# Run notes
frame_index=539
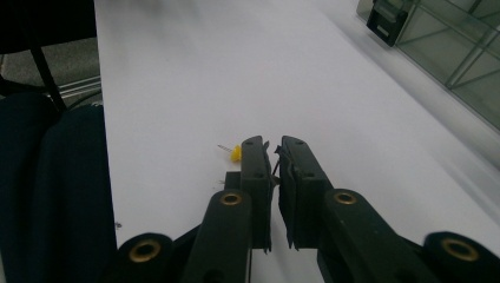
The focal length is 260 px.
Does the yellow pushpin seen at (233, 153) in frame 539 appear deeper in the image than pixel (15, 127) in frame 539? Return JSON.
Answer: {"estimate": false}
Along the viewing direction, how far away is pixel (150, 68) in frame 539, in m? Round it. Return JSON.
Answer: {"estimate_m": 0.19}
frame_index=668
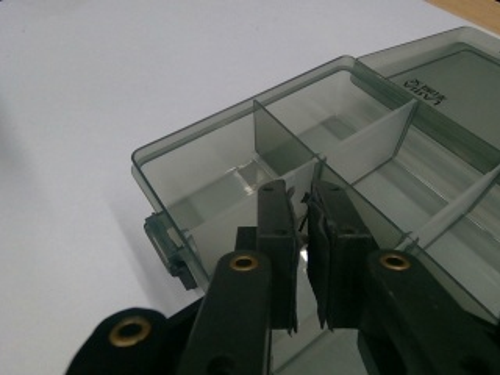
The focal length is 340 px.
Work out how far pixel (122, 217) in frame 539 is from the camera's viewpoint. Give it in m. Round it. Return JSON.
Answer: {"estimate_m": 0.12}
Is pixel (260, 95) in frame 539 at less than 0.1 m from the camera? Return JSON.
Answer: {"estimate": false}
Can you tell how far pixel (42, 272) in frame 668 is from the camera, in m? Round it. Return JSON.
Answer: {"estimate_m": 0.16}
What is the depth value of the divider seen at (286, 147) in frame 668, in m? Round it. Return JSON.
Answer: {"estimate_m": 0.16}
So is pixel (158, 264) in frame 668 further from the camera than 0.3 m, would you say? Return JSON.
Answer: {"estimate": false}
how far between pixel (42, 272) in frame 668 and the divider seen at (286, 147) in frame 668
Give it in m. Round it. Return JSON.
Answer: {"estimate_m": 0.13}
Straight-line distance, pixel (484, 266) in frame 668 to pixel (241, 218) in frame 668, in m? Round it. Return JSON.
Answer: {"estimate_m": 0.12}
